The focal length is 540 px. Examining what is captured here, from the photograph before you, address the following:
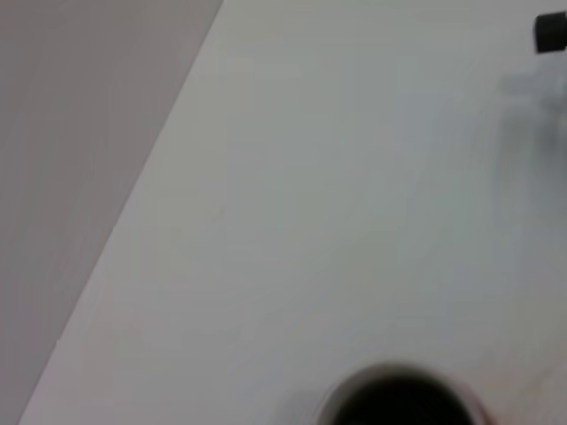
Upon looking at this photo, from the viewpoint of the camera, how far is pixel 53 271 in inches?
17.21

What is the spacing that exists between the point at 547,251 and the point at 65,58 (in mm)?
370

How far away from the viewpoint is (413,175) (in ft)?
1.324

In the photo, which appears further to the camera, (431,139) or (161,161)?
(161,161)

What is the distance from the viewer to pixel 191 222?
46.6 centimetres

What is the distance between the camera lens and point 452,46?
450 millimetres

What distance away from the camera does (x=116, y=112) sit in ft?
1.564

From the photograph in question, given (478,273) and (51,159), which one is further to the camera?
(51,159)

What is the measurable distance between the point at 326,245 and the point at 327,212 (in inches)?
1.15

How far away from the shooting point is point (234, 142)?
1.620 ft

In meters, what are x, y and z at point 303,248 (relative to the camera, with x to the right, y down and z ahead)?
(0.020, 0.026, 0.409)

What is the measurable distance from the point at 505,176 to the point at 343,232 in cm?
11.8

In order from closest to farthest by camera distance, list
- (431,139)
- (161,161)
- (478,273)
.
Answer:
(478,273) < (431,139) < (161,161)

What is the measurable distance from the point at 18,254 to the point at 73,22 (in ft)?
0.600

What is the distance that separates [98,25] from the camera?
0.445 m

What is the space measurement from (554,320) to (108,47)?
391mm

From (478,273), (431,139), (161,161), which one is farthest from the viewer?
(161,161)

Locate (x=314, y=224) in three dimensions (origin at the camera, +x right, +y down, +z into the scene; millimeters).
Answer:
(29, 7, 415)

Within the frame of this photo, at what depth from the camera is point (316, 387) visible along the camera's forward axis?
35.2 cm

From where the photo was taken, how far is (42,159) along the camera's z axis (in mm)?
412

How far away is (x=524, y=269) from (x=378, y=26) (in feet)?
0.872

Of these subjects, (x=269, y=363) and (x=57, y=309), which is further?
(x=57, y=309)

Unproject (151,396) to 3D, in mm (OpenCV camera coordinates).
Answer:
(-92, 133, 398)
